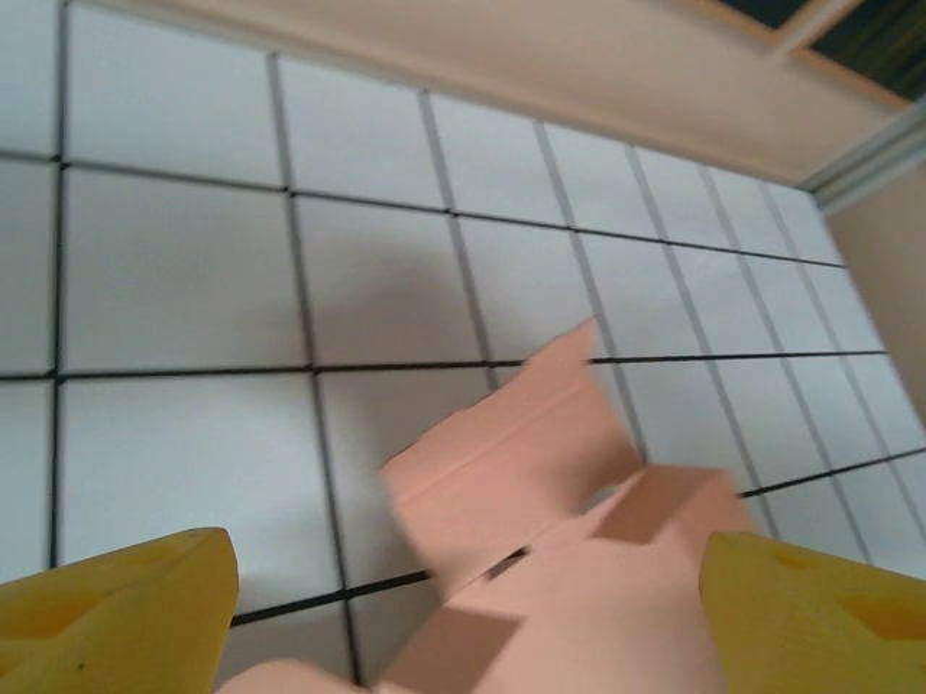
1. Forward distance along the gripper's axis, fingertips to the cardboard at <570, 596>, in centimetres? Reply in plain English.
The remaining forward travel before the fingers are even with the cardboard at <570, 596> is 9.7 cm.
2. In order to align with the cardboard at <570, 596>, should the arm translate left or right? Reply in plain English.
Relative to the end effector, the cardboard at <570, 596> falls on the right.
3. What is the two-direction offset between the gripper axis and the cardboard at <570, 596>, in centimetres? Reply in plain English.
To center the cardboard at <570, 596> on the tool axis, the gripper moves 4.4 cm to the right and 12.3 cm down.
